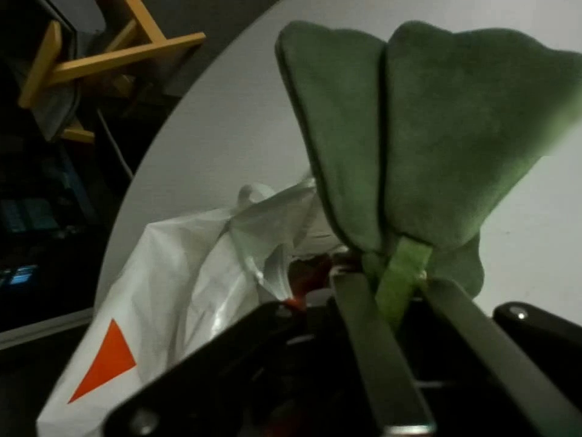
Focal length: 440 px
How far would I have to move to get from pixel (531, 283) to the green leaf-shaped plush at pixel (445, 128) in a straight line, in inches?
6.0 inches.
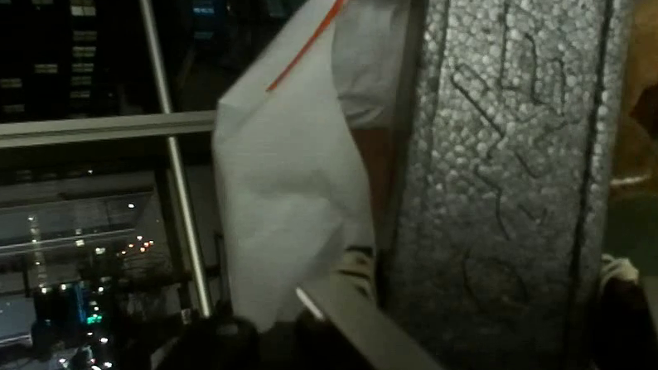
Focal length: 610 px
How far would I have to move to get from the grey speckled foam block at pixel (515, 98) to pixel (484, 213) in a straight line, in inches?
1.0 inches.
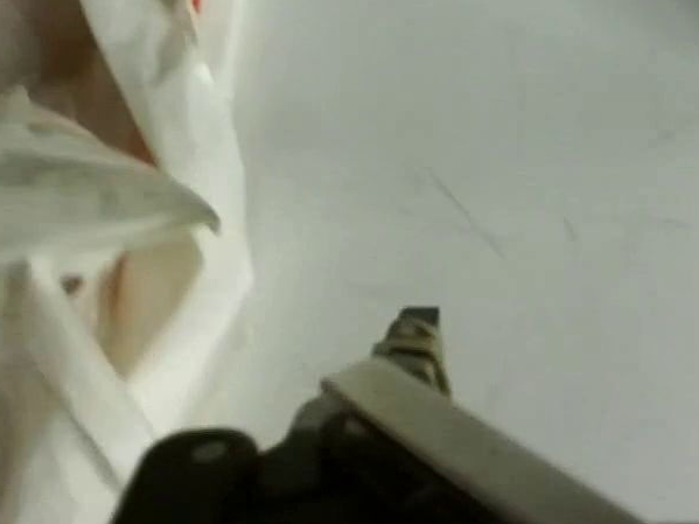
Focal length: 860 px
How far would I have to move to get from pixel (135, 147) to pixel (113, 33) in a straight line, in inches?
1.4 inches.
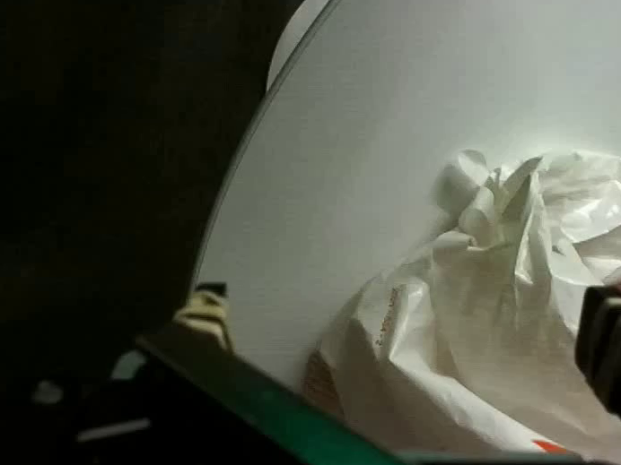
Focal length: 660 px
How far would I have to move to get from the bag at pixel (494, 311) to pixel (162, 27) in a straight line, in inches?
36.6 inches.
